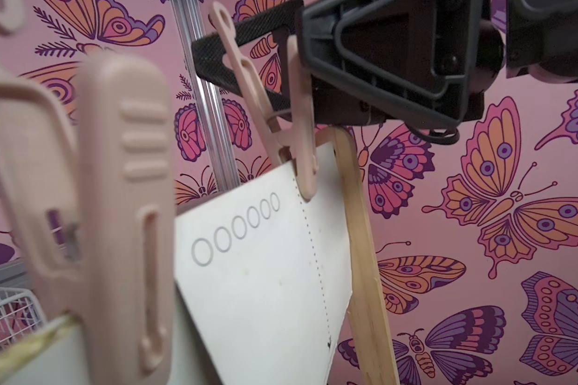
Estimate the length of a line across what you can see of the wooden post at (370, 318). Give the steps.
Real span ≈ 2.6 cm
Endpoints: (350, 323), (386, 316)
Span in pixels = √((386 − 350)² + (323 − 316)²) = 37 px
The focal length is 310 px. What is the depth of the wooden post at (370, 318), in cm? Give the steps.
Depth = focal length × real span ÷ span in pixels = 310 × 2.6 ÷ 37 = 21.8 cm
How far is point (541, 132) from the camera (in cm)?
44.4
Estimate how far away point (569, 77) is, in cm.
18.4
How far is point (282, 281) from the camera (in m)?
0.11
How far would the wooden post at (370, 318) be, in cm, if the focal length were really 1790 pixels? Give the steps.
Depth = focal length × real span ÷ span in pixels = 1790 × 2.6 ÷ 37 = 125.8 cm
